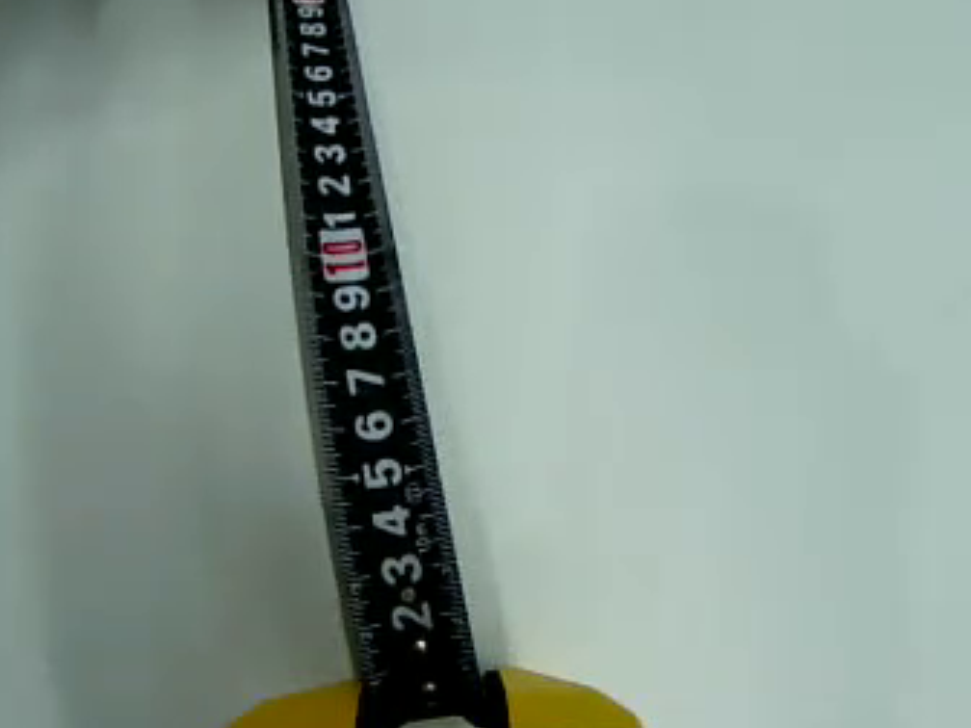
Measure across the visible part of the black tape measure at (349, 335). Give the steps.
Real size ≈ 2.3 cm
Endpoints: (302, 345), (409, 323)
Apparent size = √((409 − 302)² + (345 − 323)²) = 109 px
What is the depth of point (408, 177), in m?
0.150
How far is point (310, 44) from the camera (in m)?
0.145
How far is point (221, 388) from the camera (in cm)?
13.9
